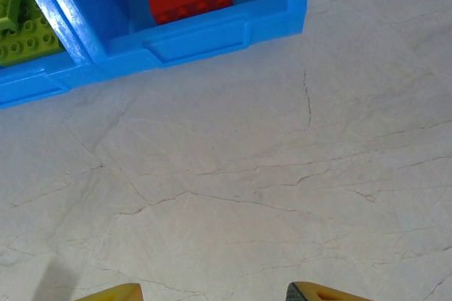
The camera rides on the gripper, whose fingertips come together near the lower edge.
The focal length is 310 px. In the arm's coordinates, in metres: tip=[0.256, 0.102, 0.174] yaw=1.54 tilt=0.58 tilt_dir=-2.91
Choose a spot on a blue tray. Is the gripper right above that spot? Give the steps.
Blue tray: pixel (112, 37)
Spot straight below the gripper: (248, 244)
Offset right in the picture: about -0.097 m
Offset up in the picture: about 0.159 m
Picture right, in the arm's axes = (cos(yaw), sin(yaw)) = (cos(1.54), sin(1.54)) = (0.031, 1.000)
Picture up, in the arm's axes = (-sin(yaw), cos(yaw)) = (-1.000, 0.031)
Move = offset right * picture right + offset up * picture up = -0.097 * (0.031, 1.000) + 0.159 * (-1.000, 0.031) = (-0.162, -0.092) m
Goal = tip + move = (0.256, 0.102) + (-0.162, -0.092) = (0.094, 0.010) m
Length of the move = sqrt((-0.162)^2 + (-0.092)^2) = 0.186 m
Lined up (within 0.02 m)? 0.186 >= 0.02, so no
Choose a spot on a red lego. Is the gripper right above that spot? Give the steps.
Red lego: pixel (170, 5)
Spot straight below the gripper: (248, 244)
Offset right in the picture: about -0.053 m
Offset up in the picture: about 0.184 m
Picture right, in the arm's axes = (cos(yaw), sin(yaw)) = (cos(1.54), sin(1.54)) = (0.031, 1.000)
Picture up, in the arm's axes = (-sin(yaw), cos(yaw)) = (-1.000, 0.031)
Move = offset right * picture right + offset up * picture up = -0.053 * (0.031, 1.000) + 0.184 * (-1.000, 0.031) = (-0.186, -0.047) m
Goal = tip + move = (0.256, 0.102) + (-0.186, -0.047) = (0.070, 0.055) m
Length of the move = sqrt((-0.186)^2 + (-0.047)^2) = 0.192 m
Lined up (within 0.02 m)? 0.192 >= 0.02, so no
